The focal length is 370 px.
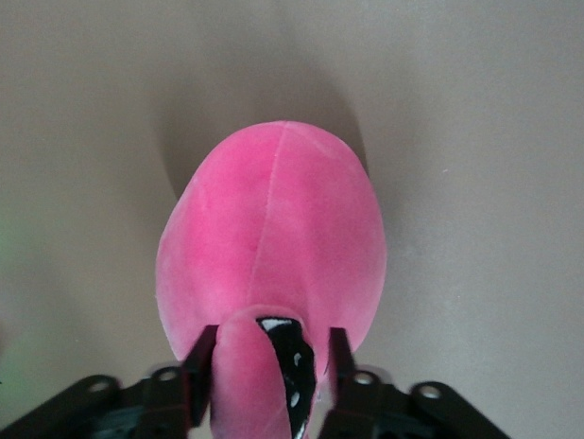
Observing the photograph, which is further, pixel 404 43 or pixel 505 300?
pixel 505 300

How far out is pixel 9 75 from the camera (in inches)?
10.65

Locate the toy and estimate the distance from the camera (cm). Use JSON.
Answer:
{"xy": [275, 230], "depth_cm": 16.5}

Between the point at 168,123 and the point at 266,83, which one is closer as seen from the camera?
the point at 266,83

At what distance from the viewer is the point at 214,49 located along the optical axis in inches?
9.19

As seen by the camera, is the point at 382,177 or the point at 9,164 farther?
the point at 9,164

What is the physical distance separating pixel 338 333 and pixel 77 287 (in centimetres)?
31.4

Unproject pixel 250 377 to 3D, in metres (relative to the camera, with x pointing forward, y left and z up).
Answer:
(0.130, 0.015, -0.057)

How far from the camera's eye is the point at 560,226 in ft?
0.790

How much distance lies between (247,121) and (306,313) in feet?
0.475

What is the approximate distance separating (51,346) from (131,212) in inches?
9.31

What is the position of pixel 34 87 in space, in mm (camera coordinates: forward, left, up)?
(271, 190, 97)

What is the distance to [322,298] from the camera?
0.172 meters

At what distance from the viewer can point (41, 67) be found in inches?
10.33

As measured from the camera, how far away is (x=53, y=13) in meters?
0.243

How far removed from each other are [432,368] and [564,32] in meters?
0.265

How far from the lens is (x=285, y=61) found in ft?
0.749

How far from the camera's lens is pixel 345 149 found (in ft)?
0.708
